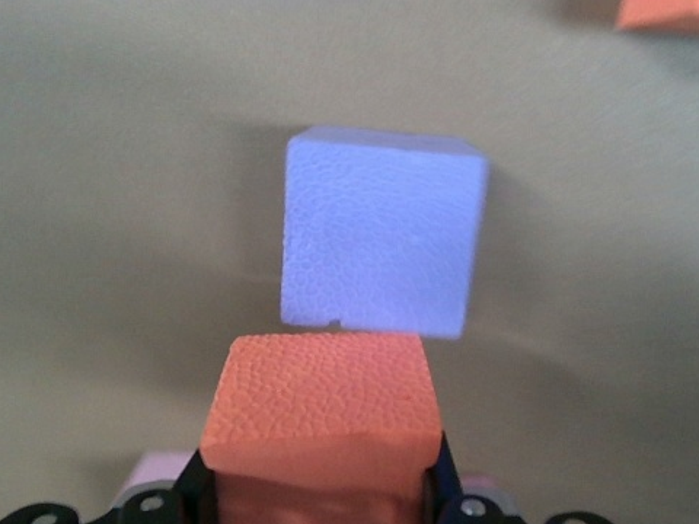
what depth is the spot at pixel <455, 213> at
17.3 cm

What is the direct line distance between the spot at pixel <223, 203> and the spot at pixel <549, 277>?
14.1 cm

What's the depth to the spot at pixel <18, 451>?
28.4 cm

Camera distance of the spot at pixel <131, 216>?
24.0 cm

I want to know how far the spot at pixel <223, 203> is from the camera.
23.6 cm

